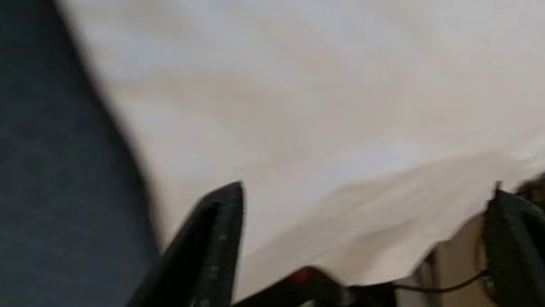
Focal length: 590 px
- distance camera to the T-shirt at <371, 74>: 205 mm.
- nearer of the spot at <12, 87> and the spot at <271, 106>: The spot at <12, 87>.
- lens-to-spot at <97, 284> distance: 169 mm.
- the spot at <145, 168> range from camera: 153 mm.
- farther of the spot at <394, 265> and the spot at <326, 89>: The spot at <394, 265>.
- the spot at <185, 205> observed depth: 163 mm.
- true distance the spot at <185, 205> to the T-shirt at <371, 74>: 83 mm.
